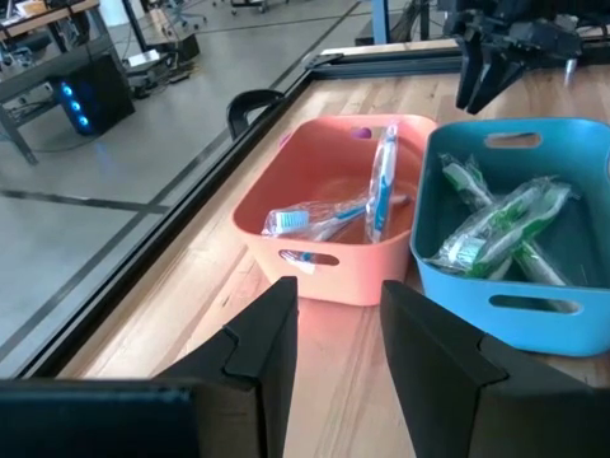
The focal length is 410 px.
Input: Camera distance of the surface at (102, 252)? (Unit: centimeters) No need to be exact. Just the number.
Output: 218
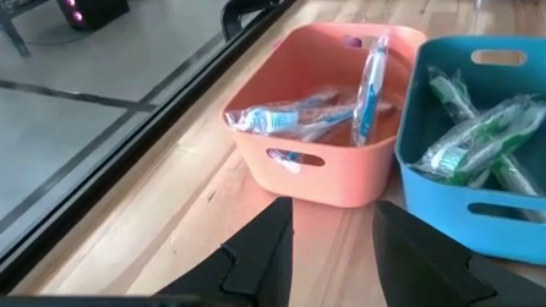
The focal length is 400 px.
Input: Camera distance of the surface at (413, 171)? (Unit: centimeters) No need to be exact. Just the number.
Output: 25
